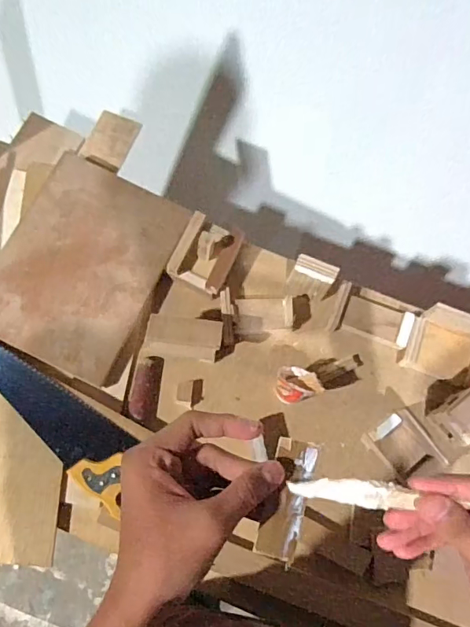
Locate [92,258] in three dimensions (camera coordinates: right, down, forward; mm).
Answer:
(-222, -78, 729)

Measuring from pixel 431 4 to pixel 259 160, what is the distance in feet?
1.407

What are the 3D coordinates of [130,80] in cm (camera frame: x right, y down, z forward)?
(-26.1, -53.9, 123.8)

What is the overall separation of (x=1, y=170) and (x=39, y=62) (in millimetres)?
596

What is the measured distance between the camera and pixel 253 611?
586 millimetres

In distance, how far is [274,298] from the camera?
77.3 centimetres

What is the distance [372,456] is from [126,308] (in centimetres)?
42.8

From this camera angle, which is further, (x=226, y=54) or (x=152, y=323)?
(x=226, y=54)

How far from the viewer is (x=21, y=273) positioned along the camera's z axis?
2.318 feet

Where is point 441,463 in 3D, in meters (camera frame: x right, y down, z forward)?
(0.282, 0.213, 0.652)

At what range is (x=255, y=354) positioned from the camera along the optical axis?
0.741 meters

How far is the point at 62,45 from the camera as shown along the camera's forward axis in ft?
4.002

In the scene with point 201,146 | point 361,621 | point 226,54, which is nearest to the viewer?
point 361,621

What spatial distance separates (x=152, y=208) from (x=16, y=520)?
1.703 feet

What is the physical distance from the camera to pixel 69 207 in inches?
29.50

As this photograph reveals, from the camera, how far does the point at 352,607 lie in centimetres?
61.1

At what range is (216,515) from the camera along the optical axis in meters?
0.257

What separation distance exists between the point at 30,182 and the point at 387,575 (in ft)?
2.645

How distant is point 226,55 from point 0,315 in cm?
79.7

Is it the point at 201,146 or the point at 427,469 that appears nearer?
the point at 427,469

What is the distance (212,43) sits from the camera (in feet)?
3.767

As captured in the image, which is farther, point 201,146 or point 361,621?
point 201,146

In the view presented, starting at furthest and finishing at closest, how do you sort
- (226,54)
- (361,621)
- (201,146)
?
(201,146) → (226,54) → (361,621)
